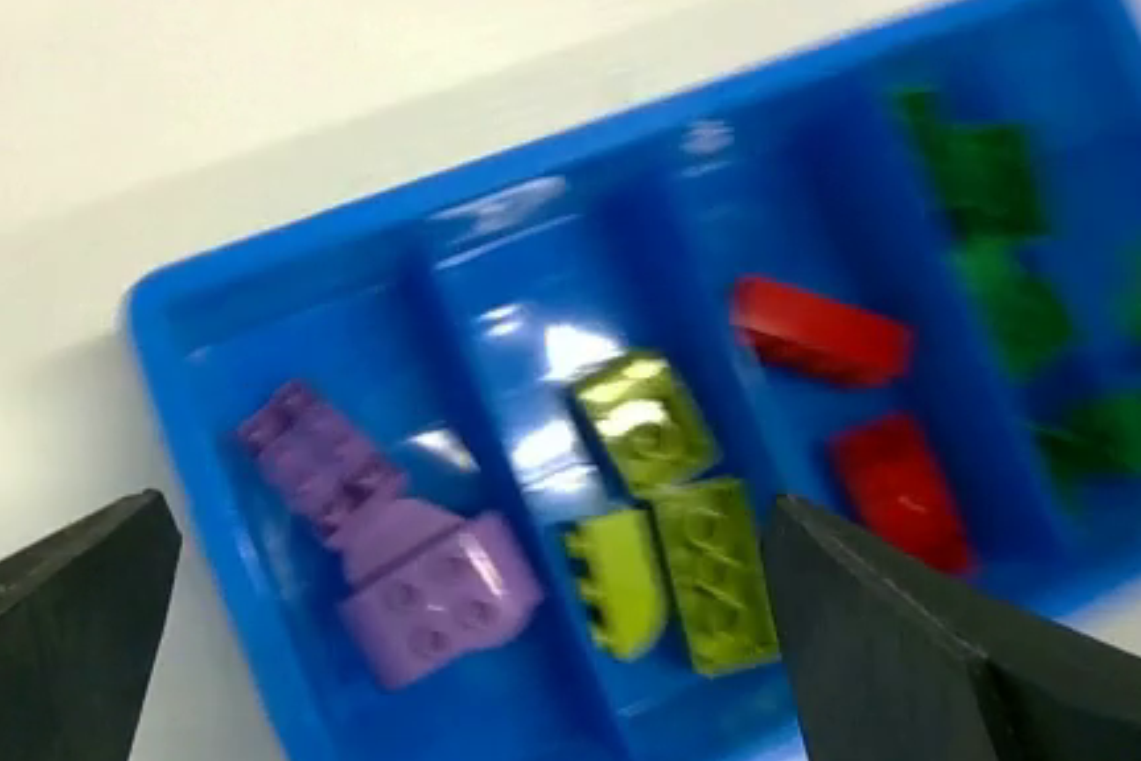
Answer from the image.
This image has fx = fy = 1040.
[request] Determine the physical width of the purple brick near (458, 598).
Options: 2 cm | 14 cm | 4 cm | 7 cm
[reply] 4 cm
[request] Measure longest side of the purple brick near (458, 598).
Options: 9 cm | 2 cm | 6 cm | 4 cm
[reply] 6 cm
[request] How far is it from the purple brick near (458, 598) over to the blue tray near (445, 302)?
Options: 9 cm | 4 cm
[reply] 9 cm
